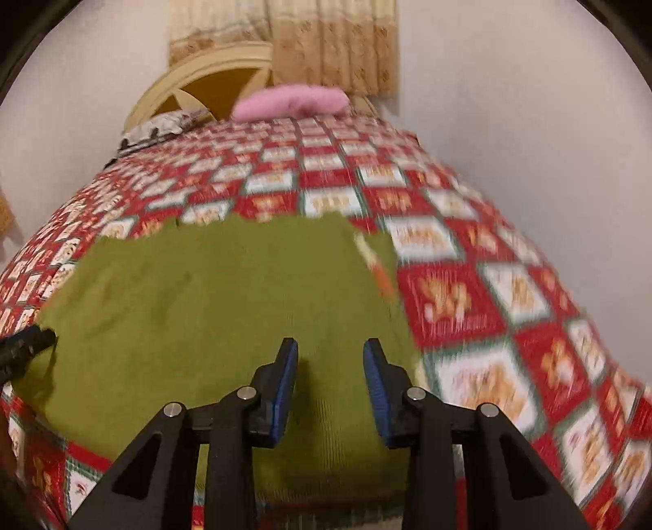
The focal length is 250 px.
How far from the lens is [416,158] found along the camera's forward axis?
531 mm

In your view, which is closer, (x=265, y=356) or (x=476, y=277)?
(x=265, y=356)

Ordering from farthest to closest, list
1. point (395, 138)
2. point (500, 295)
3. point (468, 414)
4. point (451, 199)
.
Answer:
point (395, 138) > point (451, 199) > point (500, 295) > point (468, 414)

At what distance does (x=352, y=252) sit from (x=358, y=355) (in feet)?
0.350

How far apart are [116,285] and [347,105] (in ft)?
3.779

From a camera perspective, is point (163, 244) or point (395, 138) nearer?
point (163, 244)

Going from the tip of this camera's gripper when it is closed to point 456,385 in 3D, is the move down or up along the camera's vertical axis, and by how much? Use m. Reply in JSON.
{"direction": "down", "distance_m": 0.035}

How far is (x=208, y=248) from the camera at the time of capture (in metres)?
0.252

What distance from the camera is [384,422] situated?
0.066 m

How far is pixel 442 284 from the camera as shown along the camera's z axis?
21.9 centimetres

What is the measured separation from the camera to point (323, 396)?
0.431 ft

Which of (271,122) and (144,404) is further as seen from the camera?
(271,122)

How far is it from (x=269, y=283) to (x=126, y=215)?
0.393m

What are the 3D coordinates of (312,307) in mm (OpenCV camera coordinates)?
(-12, 20, 186)

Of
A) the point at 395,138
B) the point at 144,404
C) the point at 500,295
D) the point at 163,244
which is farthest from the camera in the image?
the point at 395,138

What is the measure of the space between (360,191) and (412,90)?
1599 millimetres

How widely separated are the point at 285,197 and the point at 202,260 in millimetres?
168

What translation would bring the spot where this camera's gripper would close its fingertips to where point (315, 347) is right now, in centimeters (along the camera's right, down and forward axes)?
(-1.0, 0.7, 3.1)

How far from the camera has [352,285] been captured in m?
0.200

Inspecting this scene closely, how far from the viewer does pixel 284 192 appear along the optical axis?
36.6 cm

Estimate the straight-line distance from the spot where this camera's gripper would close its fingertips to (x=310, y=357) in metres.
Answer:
0.030

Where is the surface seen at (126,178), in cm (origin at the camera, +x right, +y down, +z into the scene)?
(-68.6, -34.7, 58.7)

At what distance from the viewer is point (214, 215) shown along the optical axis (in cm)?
32.7

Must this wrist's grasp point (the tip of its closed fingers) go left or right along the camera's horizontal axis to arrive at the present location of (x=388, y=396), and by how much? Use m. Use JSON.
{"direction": "right", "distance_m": 0.018}

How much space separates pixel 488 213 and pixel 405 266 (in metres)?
0.258

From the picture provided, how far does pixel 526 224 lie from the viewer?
3.298 ft

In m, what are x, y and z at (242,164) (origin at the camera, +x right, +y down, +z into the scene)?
(-0.191, -0.256, 0.489)
